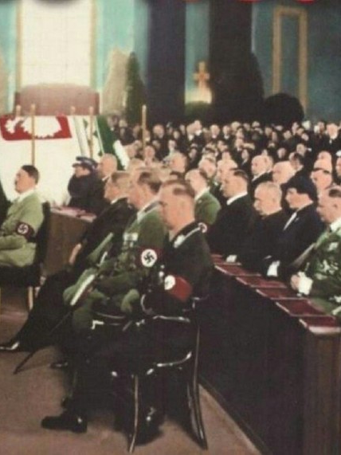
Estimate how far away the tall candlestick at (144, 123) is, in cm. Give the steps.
Edges: (143, 104), (144, 145)
True size ≈ 38.7 cm
Apparent size = √((144 − 143)² + (145 − 104)²) = 41 px
Focal length ≈ 1010 px
Distance from the camera = focal length × true size ÷ apparent size = 1010 × 38.7 ÷ 41 = 953.3 cm
